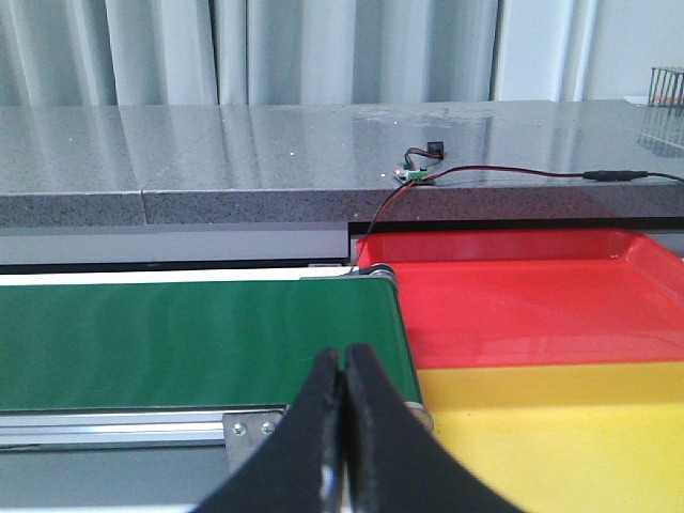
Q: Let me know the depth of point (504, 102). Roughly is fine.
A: around 110 cm
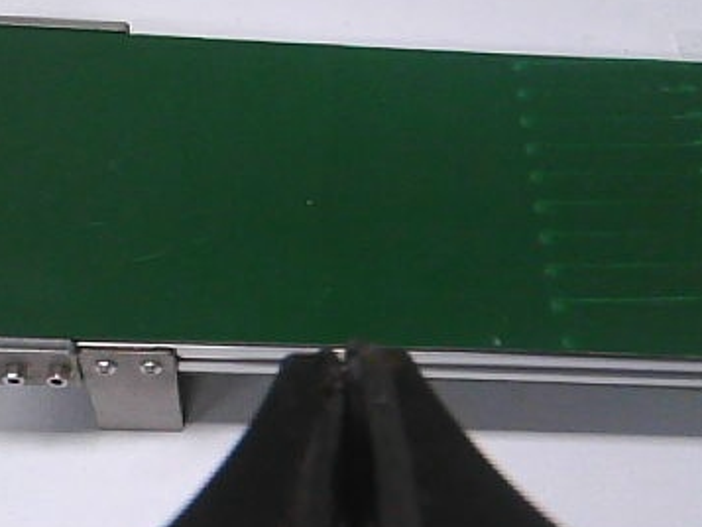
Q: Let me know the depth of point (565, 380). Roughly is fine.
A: around 36 cm
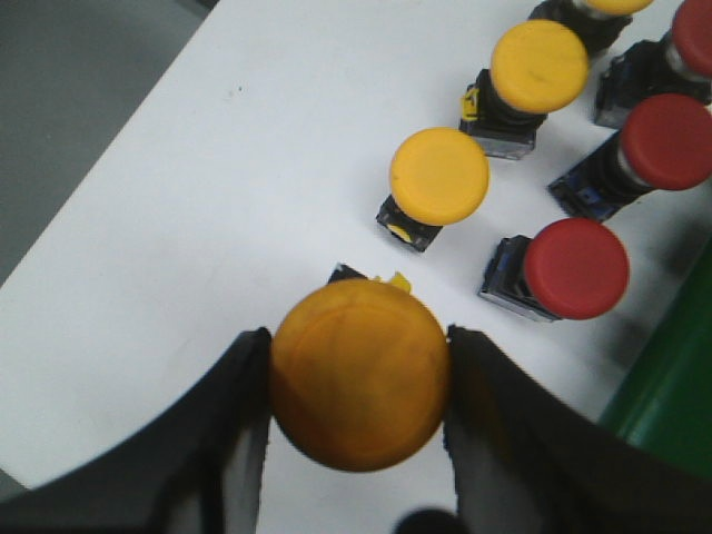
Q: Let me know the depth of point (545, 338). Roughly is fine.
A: around 27 cm
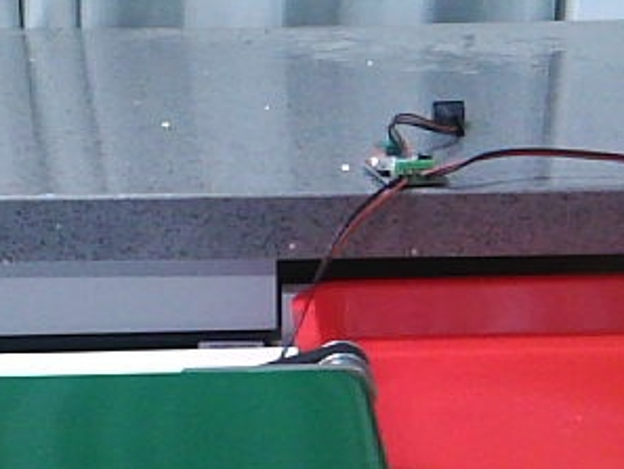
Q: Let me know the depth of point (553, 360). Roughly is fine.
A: around 59 cm
